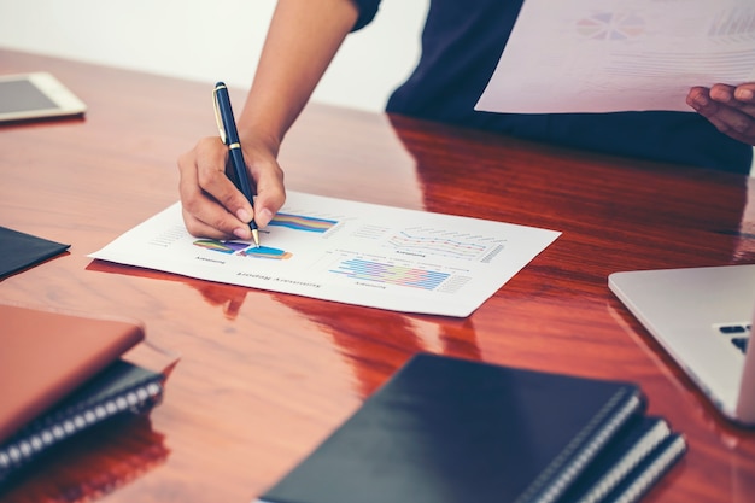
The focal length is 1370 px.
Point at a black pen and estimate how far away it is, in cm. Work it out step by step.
Position in the image: (233, 148)
Edge pixels: (216, 83), (258, 246)
Apparent span = √((258 − 216)² + (246 − 83)²) = 168 px
Actual span ≈ 12.5 cm
Depth = focal length × actual span ÷ apparent span = 1370 × 12.5 ÷ 168 = 101.9 cm
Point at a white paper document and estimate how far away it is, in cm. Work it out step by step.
Position in the image: (346, 256)
Edge pixels: (89, 256), (531, 259)
Apparent span = √((531 − 89)² + (259 − 256)²) = 442 px
Actual span ≈ 31.0 cm
Depth = focal length × actual span ÷ apparent span = 1370 × 31.0 ÷ 442 = 96.1 cm
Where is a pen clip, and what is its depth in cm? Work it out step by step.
Position in the image: (218, 113)
Edge pixels: (215, 86), (223, 144)
Apparent span = √((223 − 215)² + (144 − 86)²) = 59 px
Actual span ≈ 4.4 cm
Depth = focal length × actual span ÷ apparent span = 1370 × 4.4 ÷ 59 = 102.2 cm
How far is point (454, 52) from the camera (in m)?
1.318
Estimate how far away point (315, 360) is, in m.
0.829
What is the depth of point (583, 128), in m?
1.227
